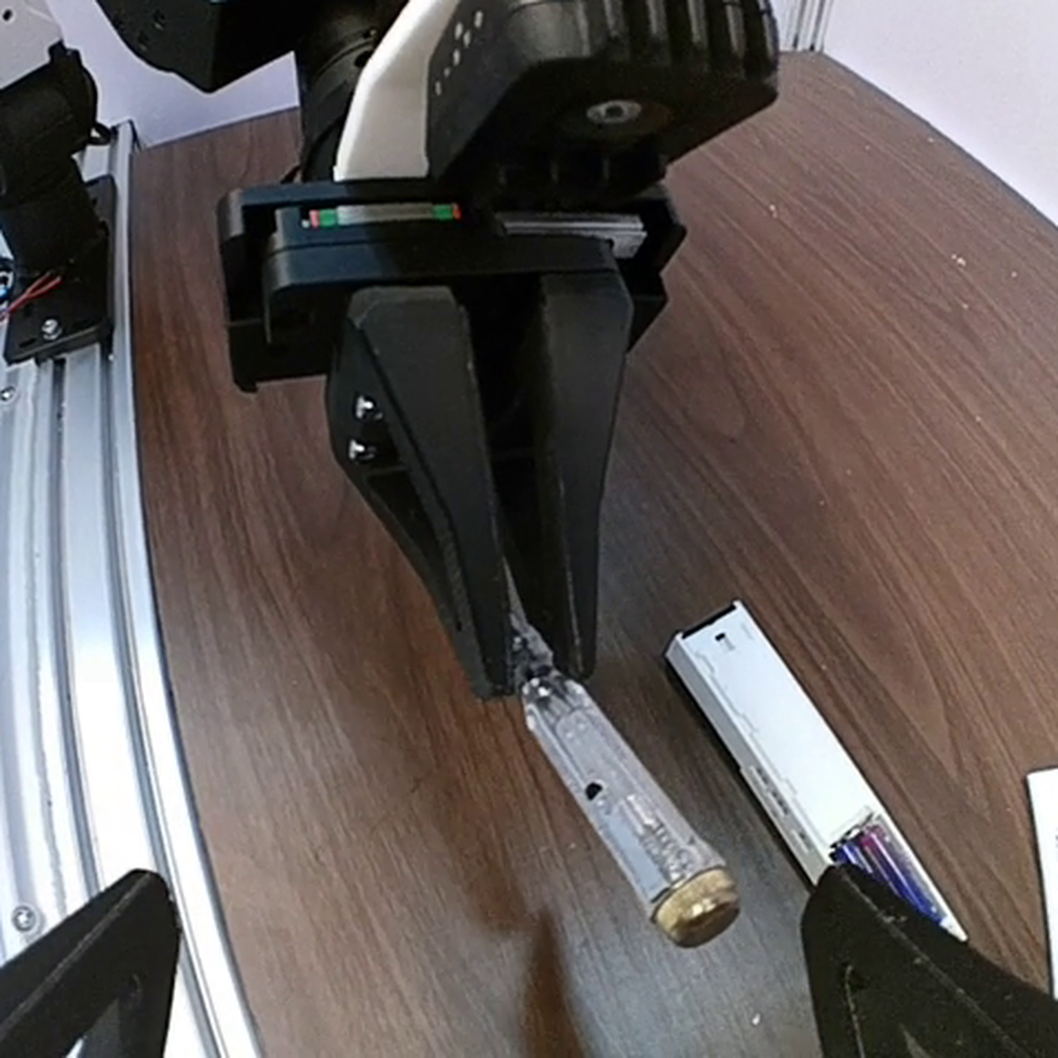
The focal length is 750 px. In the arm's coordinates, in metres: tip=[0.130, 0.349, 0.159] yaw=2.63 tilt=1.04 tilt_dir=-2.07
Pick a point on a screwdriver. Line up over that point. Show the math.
Screwdriver: pixel (679, 875)
Going straight down, the gripper lands at: (502, 965)
Gap right in the picture ≈ 0.027 m
Gap up in the picture ≈ 0.007 m
Picture right, in the arm's axes = (cos(yaw), sin(yaw)) = (cos(2.63), sin(2.63)) = (-0.872, 0.490)
Picture up, in the arm's axes = (-sin(yaw), cos(yaw)) = (-0.490, -0.872)
Move = gap right * picture right + gap up * picture up = 0.027 * (-0.872, 0.490) + 0.007 * (-0.490, -0.872) = (-0.027, 0.007) m
New position = tip + move = (0.130, 0.349) + (-0.027, 0.007) = (0.103, 0.356) m
Length of the move = sqrt((-0.027)^2 + 0.007^2) = 0.028 m
Lined up before moving (within 0.02 m)? 0.028 >= 0.02, so no
